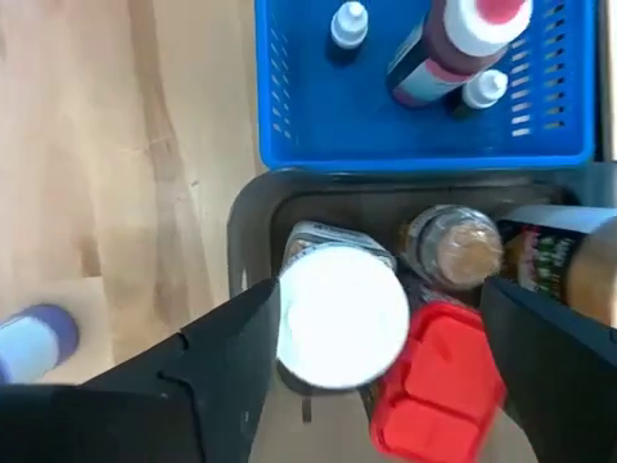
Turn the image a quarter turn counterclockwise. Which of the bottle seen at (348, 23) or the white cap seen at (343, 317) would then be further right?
The white cap

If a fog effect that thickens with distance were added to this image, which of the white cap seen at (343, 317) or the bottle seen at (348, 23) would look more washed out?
The bottle

